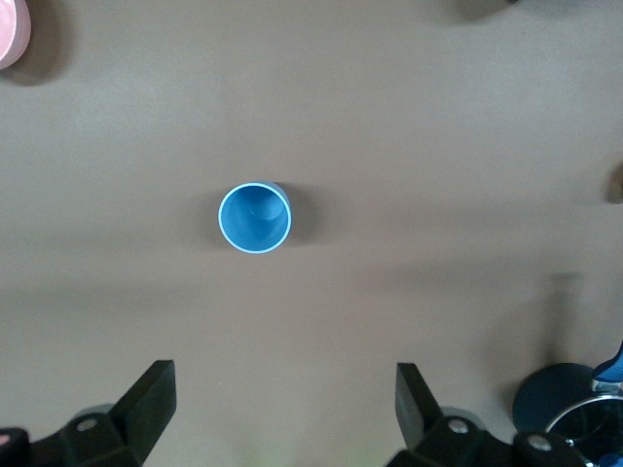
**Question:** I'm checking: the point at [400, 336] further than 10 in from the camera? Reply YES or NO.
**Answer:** YES

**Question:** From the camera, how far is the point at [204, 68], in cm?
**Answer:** It's roughly 46.6 cm from the lens.

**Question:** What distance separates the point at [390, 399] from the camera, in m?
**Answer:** Looks like 0.594 m.

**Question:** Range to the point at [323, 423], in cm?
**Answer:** The camera is 60.5 cm from the point at [323, 423].

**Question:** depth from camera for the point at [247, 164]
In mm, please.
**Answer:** Somewhere near 497 mm.

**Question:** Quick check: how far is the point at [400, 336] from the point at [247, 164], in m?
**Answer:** Straight line: 0.333 m.

